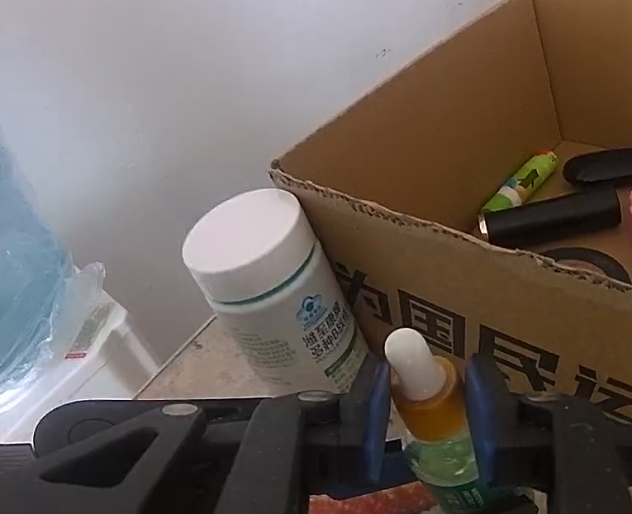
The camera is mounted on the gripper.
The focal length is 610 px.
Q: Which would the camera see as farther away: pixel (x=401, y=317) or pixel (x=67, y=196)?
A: pixel (x=67, y=196)
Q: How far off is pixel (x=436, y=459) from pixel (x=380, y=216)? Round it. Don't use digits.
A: nine centimetres
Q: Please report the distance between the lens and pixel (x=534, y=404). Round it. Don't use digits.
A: ten centimetres
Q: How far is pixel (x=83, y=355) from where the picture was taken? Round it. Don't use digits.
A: sixty-one centimetres
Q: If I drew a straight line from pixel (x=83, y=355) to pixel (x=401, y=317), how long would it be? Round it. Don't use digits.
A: forty-seven centimetres
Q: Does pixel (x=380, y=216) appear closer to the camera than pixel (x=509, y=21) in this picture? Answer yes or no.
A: yes
